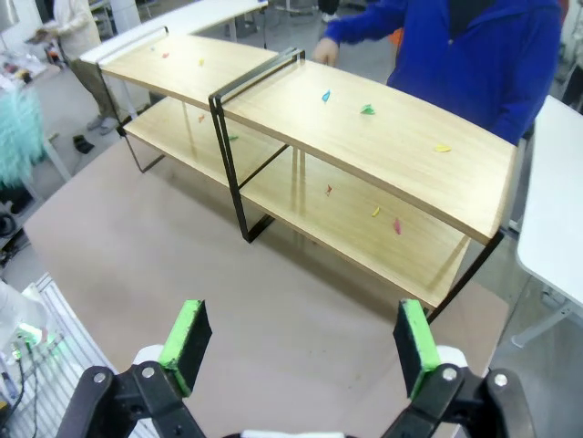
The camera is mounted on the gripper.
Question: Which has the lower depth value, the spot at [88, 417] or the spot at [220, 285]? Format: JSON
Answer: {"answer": "spot at [88, 417]"}

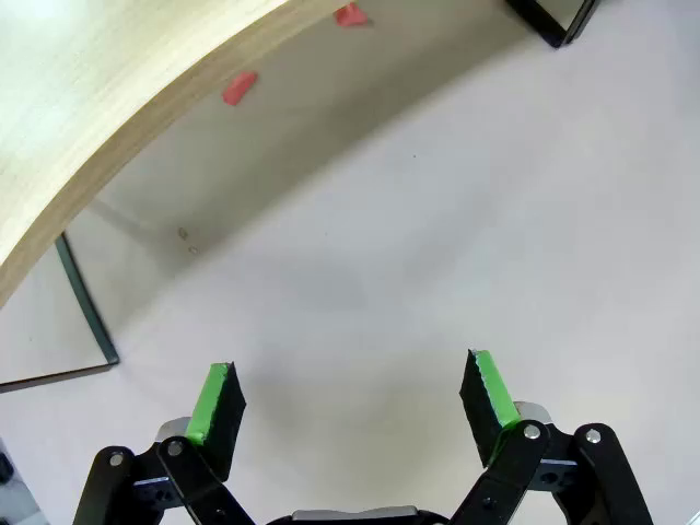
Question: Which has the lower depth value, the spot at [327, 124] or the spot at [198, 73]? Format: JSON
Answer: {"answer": "spot at [198, 73]"}

